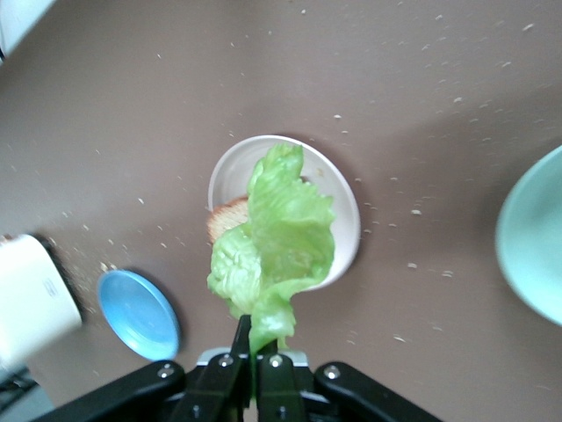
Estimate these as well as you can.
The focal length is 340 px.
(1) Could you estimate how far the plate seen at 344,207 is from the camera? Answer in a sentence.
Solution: The estimated depth of the plate seen at 344,207 from the camera is 379 millimetres.
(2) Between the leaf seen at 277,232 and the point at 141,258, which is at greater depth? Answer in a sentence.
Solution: Comparing how far the leaf seen at 277,232 and the point at 141,258 are from the camera, the farther is the point at 141,258.
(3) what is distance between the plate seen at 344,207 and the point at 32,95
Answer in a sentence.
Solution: The distance from the plate seen at 344,207 to the point at 32,95 is 565 millimetres.
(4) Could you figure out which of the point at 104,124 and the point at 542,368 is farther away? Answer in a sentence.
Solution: From the camera's viewpoint, the farther of the point at 104,124 and the point at 542,368 is the point at 104,124.
